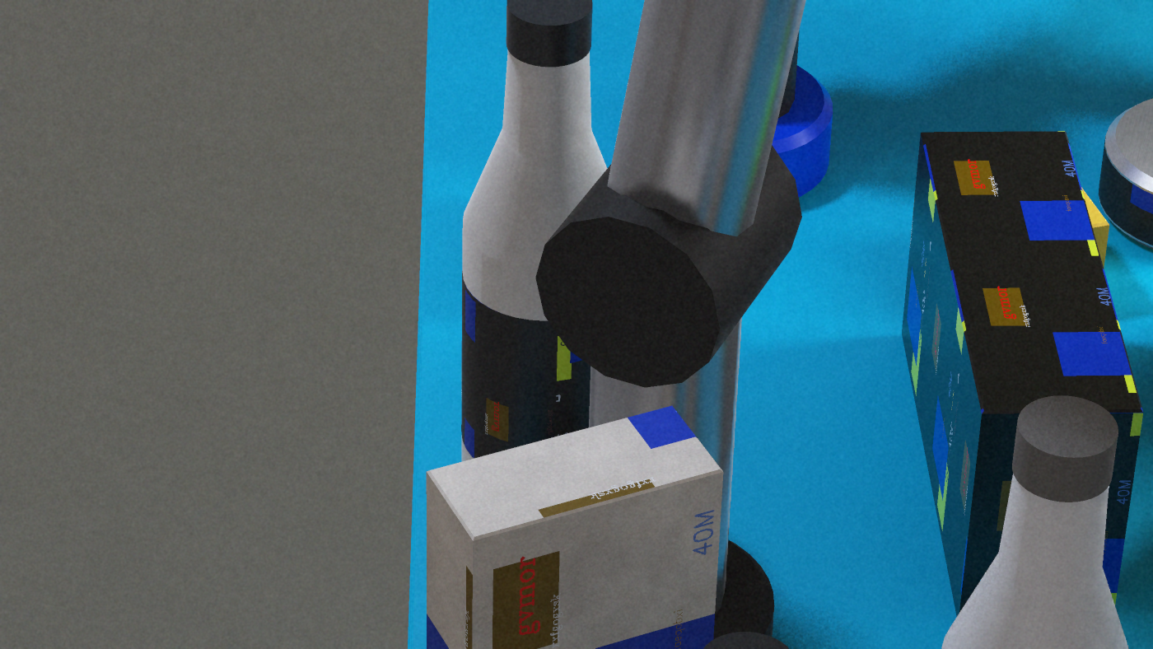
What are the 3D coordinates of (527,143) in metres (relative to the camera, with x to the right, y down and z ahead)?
(-0.017, -0.064, 1.292)

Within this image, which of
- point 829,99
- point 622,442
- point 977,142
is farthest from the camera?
point 829,99

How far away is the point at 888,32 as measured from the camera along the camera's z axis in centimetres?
169.9

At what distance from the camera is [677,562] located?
1174mm

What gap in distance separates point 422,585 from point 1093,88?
1.512ft

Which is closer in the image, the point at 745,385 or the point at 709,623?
the point at 709,623

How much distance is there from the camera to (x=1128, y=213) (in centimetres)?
155.8

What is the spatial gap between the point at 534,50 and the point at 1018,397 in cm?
21.6

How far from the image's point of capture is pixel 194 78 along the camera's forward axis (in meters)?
3.313

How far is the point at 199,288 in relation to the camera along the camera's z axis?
3.054 m

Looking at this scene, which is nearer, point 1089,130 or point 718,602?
point 718,602

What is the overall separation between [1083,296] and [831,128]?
25.3 centimetres

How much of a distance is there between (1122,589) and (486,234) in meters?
0.283

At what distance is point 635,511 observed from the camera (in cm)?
115.3

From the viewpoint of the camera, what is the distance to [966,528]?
4.401ft

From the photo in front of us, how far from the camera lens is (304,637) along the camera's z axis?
2.705m

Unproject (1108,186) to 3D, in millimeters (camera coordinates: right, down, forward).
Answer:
(229, -59, 1568)

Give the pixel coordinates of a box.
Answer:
(1019, 324)
